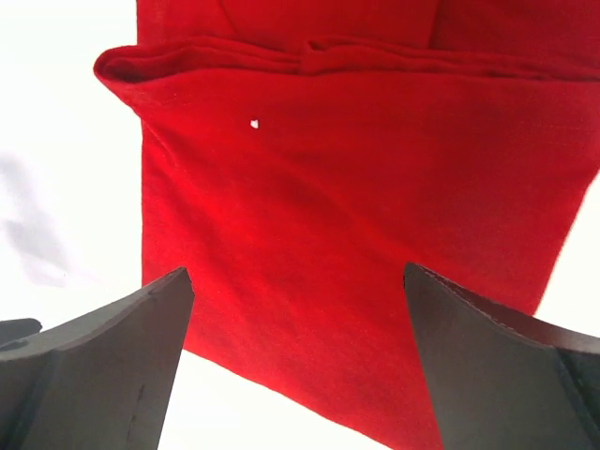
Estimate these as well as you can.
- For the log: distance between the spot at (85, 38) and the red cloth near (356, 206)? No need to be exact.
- 205 mm
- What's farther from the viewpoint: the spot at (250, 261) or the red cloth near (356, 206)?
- The spot at (250, 261)
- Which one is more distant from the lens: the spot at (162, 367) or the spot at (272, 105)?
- The spot at (272, 105)
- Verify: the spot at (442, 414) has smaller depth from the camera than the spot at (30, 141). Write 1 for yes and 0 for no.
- 1
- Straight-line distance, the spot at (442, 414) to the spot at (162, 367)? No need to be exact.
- 89 mm
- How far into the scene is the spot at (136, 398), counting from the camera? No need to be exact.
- 98 mm
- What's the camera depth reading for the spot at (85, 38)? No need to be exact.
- 229 mm
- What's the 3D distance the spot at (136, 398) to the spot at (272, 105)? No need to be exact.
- 140 mm
